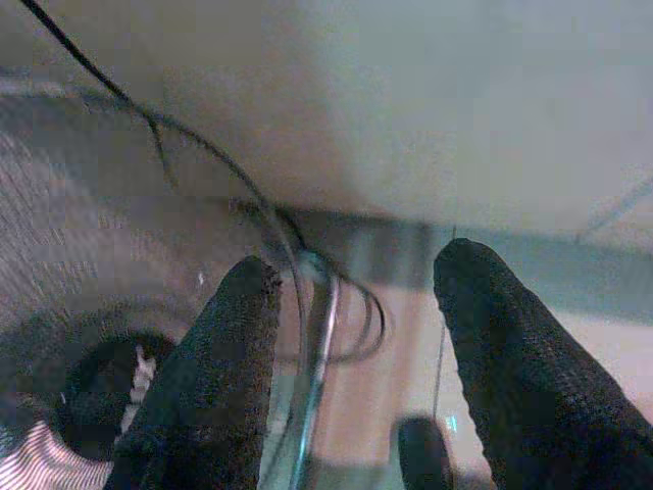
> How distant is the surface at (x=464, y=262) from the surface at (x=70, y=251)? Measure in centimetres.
32.3
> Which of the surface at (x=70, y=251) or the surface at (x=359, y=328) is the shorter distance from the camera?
surface at (x=70, y=251)
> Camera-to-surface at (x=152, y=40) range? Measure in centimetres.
29.1
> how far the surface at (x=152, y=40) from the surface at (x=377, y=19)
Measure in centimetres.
16.1
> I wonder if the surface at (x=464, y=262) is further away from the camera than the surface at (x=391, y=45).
no
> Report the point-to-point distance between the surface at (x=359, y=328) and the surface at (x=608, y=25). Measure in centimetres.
50.1
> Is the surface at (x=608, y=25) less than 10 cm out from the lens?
no
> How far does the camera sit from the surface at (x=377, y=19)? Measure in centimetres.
24.0
